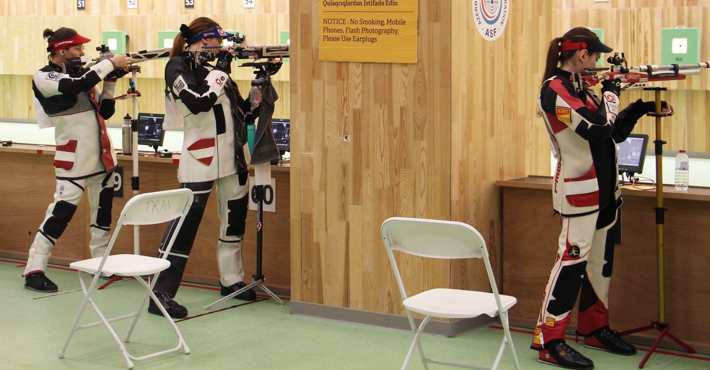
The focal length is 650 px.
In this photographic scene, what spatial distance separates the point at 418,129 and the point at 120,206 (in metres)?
2.82

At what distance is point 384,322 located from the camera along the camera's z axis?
370 centimetres

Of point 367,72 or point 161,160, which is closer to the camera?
point 367,72

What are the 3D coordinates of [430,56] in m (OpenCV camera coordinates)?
(0.40, -0.68, 3.45)

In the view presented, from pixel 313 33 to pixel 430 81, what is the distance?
772 millimetres

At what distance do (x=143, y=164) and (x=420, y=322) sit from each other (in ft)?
8.66

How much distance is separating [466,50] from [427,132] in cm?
49

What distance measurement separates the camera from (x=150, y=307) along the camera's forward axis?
405cm

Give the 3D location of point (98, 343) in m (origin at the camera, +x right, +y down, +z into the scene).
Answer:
(-1.38, 0.85, 3.47)

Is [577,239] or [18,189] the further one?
[18,189]

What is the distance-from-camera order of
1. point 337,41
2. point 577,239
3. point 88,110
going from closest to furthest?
1. point 577,239
2. point 337,41
3. point 88,110

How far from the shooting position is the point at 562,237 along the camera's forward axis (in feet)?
10.3

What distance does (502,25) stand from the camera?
3775 mm

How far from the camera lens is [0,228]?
559cm

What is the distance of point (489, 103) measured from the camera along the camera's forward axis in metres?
3.73

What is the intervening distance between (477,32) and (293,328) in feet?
6.47

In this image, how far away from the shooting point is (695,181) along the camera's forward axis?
6.86 metres

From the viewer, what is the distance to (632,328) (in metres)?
3.44

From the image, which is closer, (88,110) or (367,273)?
(367,273)

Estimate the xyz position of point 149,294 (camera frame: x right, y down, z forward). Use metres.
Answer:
(-1.07, 0.57, 3.36)

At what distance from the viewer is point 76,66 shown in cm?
461

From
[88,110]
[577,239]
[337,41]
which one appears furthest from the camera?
[88,110]

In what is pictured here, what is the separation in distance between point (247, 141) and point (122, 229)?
1.53 metres
